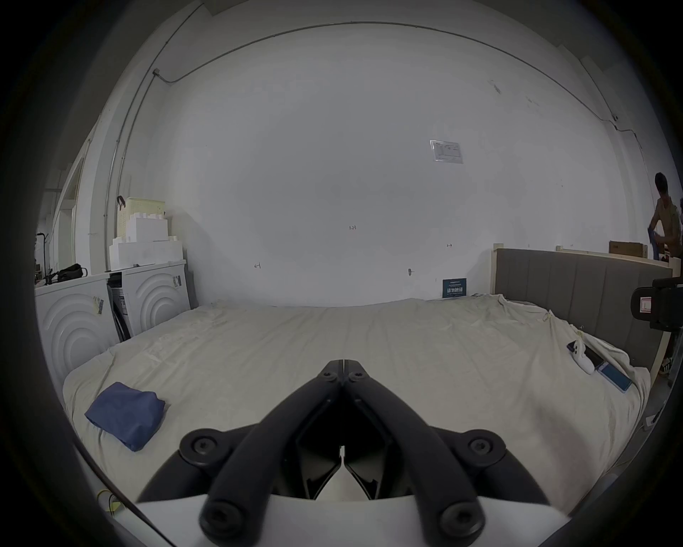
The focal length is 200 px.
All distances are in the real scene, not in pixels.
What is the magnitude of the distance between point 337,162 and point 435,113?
80.9 centimetres

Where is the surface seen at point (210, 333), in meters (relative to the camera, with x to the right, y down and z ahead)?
(-0.583, 0.262, 0.747)

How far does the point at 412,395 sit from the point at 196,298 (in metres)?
1.652

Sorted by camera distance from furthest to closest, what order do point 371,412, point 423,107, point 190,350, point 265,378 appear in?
1. point 423,107
2. point 190,350
3. point 265,378
4. point 371,412

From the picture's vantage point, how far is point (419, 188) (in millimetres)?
1114

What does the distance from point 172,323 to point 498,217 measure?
211.5 cm

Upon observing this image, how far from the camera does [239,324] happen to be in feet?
2.854

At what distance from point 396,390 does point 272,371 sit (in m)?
0.340

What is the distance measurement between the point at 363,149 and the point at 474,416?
135.7cm

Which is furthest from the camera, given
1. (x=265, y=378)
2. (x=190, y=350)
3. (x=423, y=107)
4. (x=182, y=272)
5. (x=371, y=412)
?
(x=182, y=272)

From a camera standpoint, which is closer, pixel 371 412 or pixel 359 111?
pixel 371 412

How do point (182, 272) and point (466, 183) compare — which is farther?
point (182, 272)

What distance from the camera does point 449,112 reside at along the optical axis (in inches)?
39.21

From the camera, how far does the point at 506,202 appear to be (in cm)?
105.5

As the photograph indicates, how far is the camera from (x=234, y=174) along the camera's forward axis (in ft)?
3.916

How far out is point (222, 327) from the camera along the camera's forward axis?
82.4 cm

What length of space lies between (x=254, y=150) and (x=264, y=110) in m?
0.360

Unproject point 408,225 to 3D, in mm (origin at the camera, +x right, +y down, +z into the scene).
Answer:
(397, -294, 1153)

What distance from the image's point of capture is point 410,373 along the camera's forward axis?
0.480 m

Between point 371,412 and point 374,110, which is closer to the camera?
point 371,412

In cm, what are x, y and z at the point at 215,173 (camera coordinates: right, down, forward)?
(-95.5, -75.6, 120.4)

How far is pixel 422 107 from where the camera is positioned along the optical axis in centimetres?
101.1

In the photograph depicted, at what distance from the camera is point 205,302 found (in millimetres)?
1348
